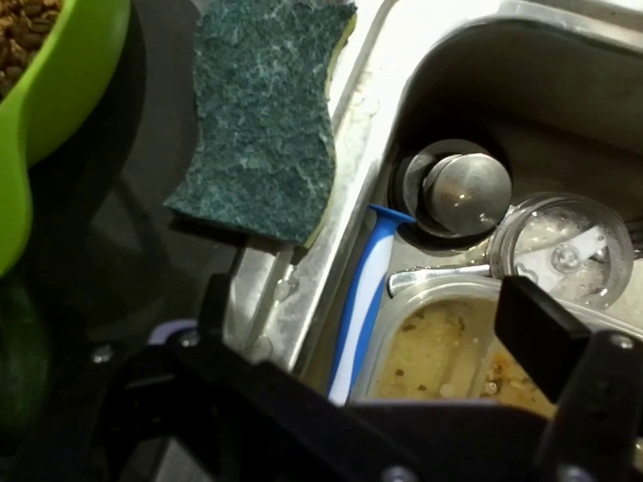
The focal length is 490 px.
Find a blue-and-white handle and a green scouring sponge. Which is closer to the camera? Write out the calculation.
Blue-and-white handle: at (367, 285), depth ≈ 28.8 cm
Green scouring sponge: at (257, 185), depth ≈ 21.5 cm
Comparison: 21.5 < 28.8
Closer: green scouring sponge
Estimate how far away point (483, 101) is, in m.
0.312
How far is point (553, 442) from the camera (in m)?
0.075
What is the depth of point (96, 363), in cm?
10.4
